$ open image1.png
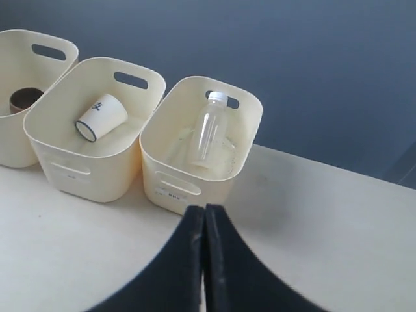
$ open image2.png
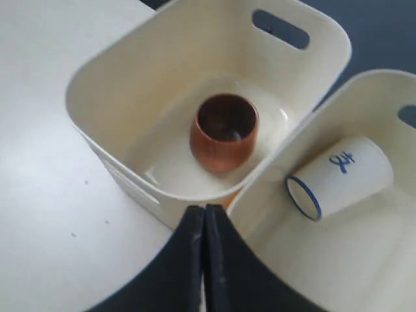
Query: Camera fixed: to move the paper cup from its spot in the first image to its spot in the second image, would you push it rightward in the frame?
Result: Yes
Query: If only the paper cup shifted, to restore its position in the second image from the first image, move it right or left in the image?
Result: Right
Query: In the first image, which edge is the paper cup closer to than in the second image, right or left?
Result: Left
